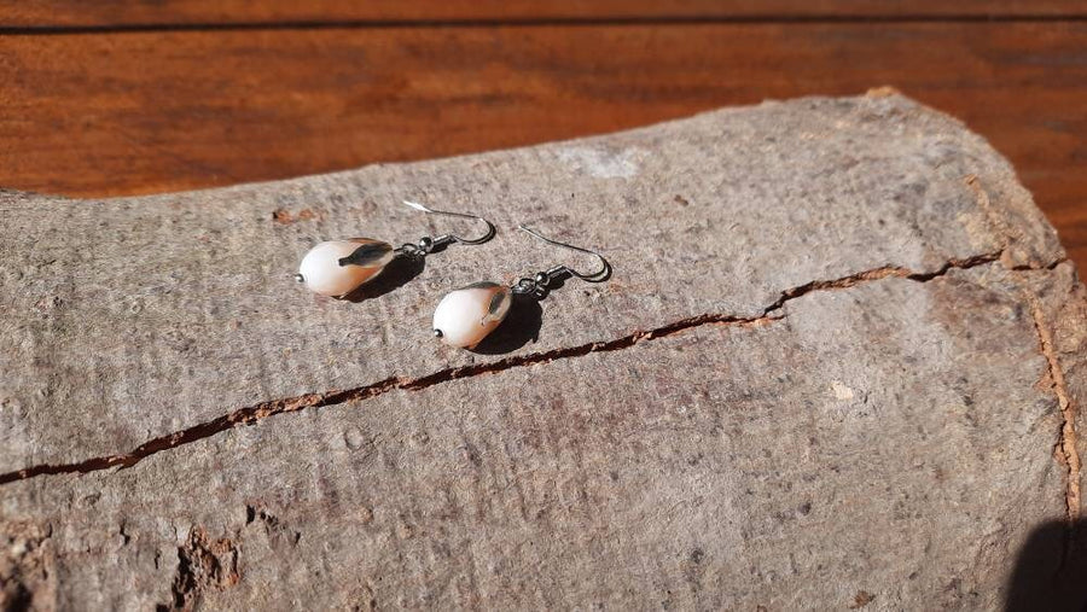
- how far is the silver ear wire hook @ x=443, y=238 from the dangle earring @ x=372, y=256 in real life
Use millimetres.
- 18mm
- How far does the silver ear wire hook @ x=443, y=238 extend at its longest?
[A] 9mm
[B] 20mm
[C] 88mm
[D] 42mm
- [B] 20mm
- Quick one: depth of the silver ear wire hook @ x=443, y=238?
[A] 285mm
[B] 134mm
- [A] 285mm
